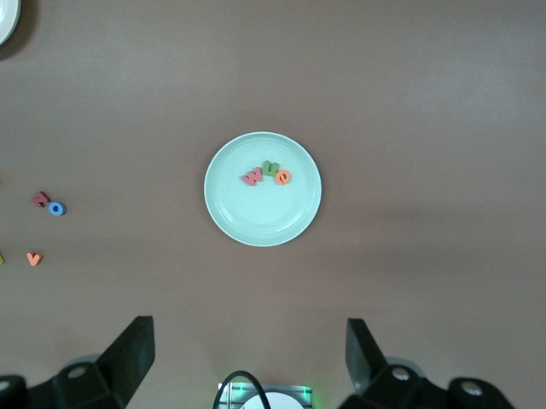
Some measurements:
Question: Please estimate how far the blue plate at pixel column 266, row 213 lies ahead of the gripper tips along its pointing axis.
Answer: About 42.9 cm.

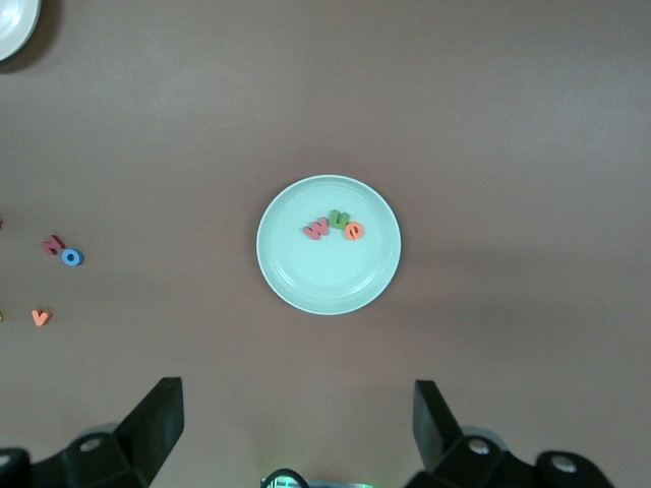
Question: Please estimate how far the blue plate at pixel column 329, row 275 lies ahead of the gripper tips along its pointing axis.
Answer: About 40.8 cm.

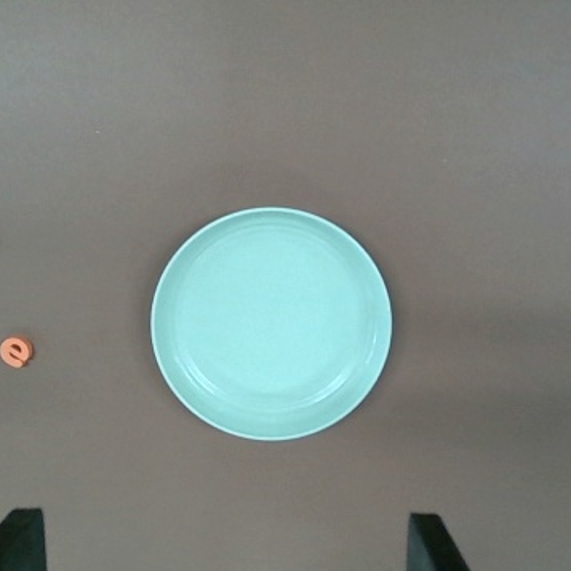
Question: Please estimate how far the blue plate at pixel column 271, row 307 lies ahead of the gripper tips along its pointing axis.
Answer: About 36.7 cm.

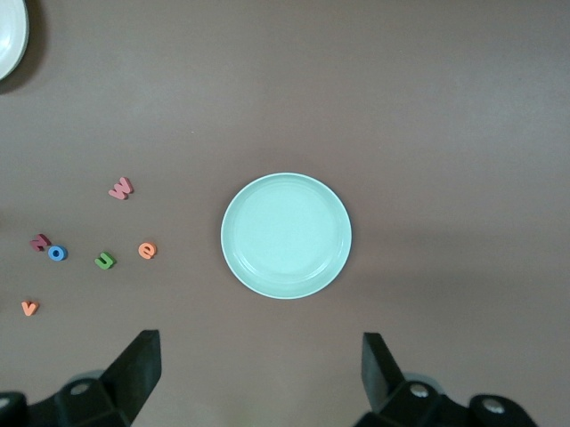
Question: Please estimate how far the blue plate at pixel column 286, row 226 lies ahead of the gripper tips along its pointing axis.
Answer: About 37.9 cm.

